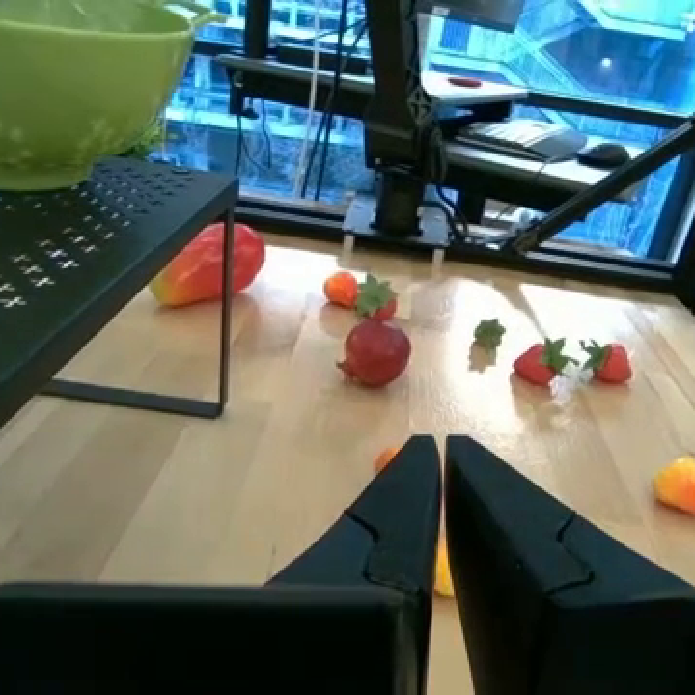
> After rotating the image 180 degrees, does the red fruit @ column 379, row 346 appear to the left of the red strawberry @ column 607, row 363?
No.
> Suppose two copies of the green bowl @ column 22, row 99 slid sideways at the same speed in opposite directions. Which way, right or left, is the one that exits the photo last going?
Right.
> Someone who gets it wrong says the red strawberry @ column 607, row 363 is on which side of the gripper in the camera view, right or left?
Left.
